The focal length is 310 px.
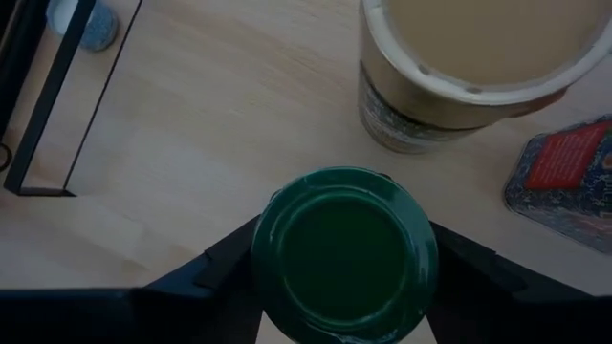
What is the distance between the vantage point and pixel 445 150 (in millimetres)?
176

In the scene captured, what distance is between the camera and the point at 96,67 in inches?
15.07

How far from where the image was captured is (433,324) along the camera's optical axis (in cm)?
8.5

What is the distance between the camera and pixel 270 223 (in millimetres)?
75

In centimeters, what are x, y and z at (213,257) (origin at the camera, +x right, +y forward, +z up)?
(-2.2, 7.1, -1.9)

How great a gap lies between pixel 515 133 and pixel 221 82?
177mm

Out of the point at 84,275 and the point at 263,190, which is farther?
the point at 84,275

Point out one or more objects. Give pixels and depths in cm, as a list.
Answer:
- tan-lidded jar [459,66]: 7.0 cm
- lid [345,253]: 7.2 cm

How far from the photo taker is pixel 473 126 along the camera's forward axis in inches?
3.58

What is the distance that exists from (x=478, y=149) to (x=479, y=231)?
4.6 cm

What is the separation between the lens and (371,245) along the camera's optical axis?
0.071 meters

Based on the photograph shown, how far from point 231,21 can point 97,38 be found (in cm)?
26.6

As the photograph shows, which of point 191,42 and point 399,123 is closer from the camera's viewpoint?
point 399,123

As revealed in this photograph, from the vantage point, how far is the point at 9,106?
0.392 meters

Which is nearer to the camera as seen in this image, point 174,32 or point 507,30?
point 507,30

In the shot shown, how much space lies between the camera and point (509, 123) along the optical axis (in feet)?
0.560

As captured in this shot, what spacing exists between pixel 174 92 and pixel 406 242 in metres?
0.186

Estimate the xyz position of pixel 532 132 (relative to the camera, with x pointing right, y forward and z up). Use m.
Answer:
(0.123, 0.169, 0.023)
